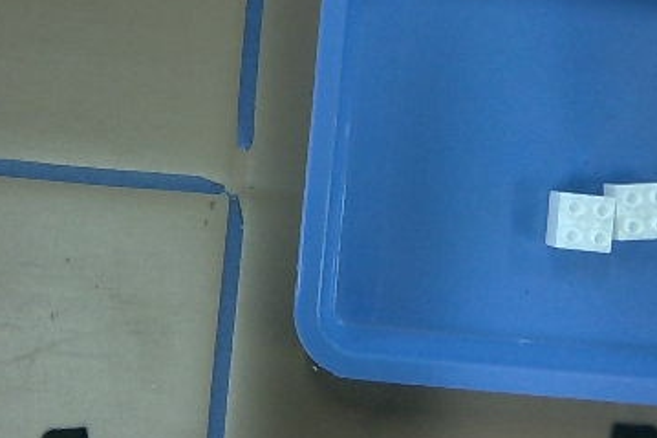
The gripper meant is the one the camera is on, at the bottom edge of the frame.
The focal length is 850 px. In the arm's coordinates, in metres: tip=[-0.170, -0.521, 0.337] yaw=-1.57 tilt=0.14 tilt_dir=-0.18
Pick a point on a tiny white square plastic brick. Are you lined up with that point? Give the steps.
Tiny white square plastic brick: pixel (579, 217)
Going straight down, the gripper lands at: (298, 249)
Error right in the picture ≈ 0.162 m
Error up in the picture ≈ 0.016 m
Picture right, in the arm's axes = (cos(yaw), sin(yaw)) = (cos(-1.57), sin(-1.57)) = (0.001, -1.000)
Picture up, in the arm's axes = (-sin(yaw), cos(yaw)) = (1.000, 0.001)
Move = error right * picture right + error up * picture up = 0.162 * (0.001, -1.000) + 0.016 * (1.000, 0.001) = (0.016, -0.162) m
New position = tip + move = (-0.170, -0.521) + (0.016, -0.162) = (-0.154, -0.683) m
Length of the move = sqrt(0.016^2 + (-0.162)^2) = 0.163 m
Lined up (within 0.02 m)? 0.163 >= 0.02, so no
